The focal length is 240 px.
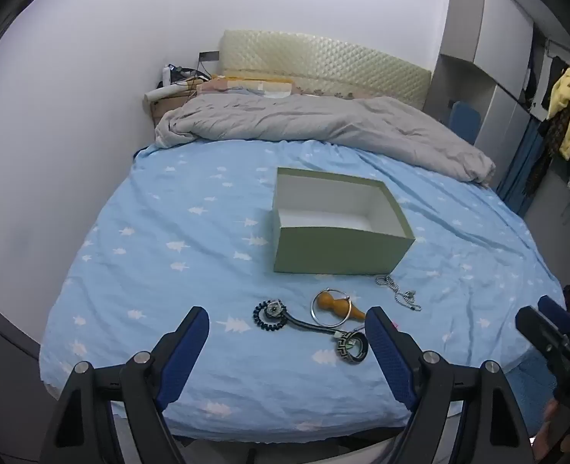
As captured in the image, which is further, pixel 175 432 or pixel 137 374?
pixel 175 432

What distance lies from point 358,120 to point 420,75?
1.398 m

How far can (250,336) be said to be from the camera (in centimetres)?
32.0

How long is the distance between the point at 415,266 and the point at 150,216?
606 mm

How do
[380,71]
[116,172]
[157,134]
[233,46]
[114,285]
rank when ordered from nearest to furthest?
[114,285] < [157,134] < [116,172] < [233,46] < [380,71]

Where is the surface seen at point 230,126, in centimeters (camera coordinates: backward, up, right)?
(-78.4, 38.6, -19.9)

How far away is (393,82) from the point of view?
1.531 m

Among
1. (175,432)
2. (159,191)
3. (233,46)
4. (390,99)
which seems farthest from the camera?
(233,46)

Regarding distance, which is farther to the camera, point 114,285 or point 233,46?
point 233,46

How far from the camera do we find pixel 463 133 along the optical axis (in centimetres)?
139.8

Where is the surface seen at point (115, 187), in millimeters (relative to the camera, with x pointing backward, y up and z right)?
(-1106, 277, -991)

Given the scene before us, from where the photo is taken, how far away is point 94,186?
896 mm

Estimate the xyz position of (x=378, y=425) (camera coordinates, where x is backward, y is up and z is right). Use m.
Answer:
(-0.262, -0.308, 0.151)

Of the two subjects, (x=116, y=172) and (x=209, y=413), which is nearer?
(x=209, y=413)

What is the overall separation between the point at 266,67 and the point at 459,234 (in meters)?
1.710

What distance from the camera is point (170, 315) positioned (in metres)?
0.323

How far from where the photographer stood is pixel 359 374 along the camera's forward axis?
0.289 meters

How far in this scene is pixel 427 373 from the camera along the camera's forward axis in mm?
61

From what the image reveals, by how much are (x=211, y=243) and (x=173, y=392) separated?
1.291 ft

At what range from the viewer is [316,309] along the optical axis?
0.368m

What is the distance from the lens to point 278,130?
80.0 centimetres

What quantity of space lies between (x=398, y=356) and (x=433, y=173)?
1.019 metres

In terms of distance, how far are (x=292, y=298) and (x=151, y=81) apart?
1734 millimetres
